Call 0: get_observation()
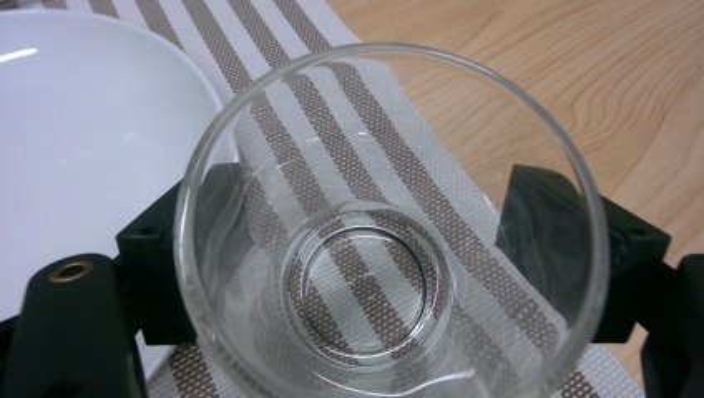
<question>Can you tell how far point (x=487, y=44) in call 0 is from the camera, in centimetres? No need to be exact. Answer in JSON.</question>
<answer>{"result_cm": 20}</answer>
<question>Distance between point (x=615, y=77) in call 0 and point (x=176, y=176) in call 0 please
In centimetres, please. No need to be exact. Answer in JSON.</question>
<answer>{"result_cm": 22}</answer>
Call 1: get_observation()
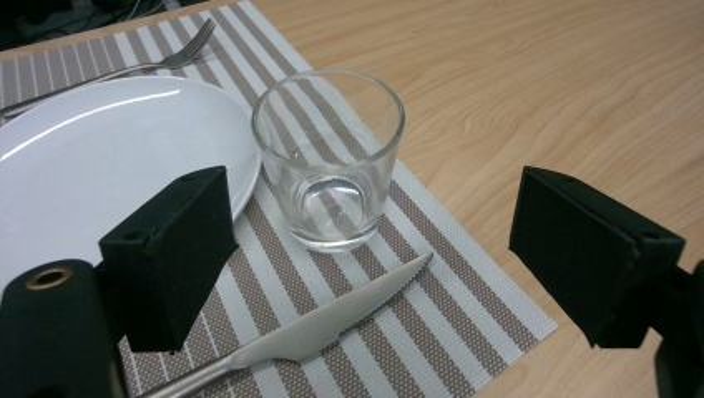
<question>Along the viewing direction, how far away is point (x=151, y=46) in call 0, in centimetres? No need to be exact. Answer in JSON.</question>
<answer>{"result_cm": 17}</answer>
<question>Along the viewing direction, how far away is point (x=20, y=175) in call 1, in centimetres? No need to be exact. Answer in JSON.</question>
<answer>{"result_cm": 26}</answer>
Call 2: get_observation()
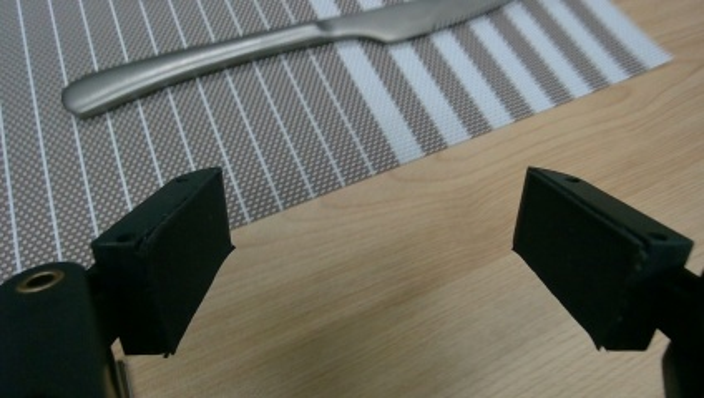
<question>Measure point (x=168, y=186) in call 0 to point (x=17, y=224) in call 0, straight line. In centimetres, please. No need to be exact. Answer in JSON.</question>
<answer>{"result_cm": 6}</answer>
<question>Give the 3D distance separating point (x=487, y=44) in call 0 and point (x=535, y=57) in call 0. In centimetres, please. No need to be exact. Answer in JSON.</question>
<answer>{"result_cm": 3}</answer>
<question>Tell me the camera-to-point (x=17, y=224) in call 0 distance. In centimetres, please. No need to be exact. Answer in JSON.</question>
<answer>{"result_cm": 15}</answer>
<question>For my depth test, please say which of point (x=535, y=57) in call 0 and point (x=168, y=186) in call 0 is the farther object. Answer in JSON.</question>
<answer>{"result": "point (x=535, y=57) in call 0"}</answer>
